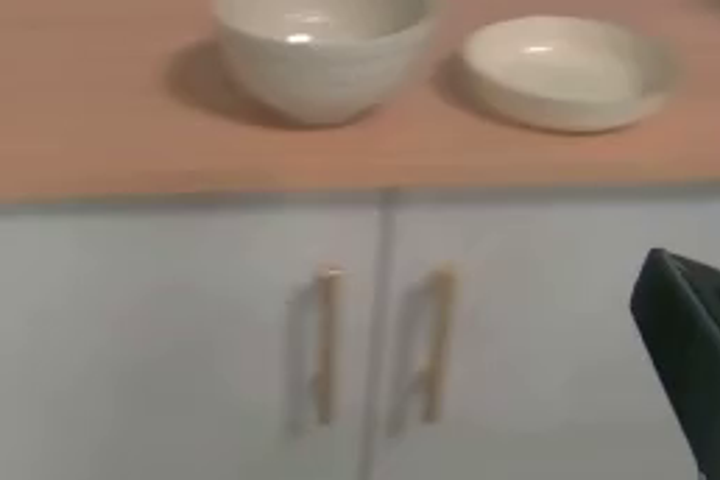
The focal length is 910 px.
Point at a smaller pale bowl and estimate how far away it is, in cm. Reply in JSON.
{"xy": [300, 20], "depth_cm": 64.5}
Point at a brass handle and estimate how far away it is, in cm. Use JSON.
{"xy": [436, 375], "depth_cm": 66.8}
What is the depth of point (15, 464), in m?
0.763
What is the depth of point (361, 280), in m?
0.623
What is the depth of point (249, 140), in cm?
58.1
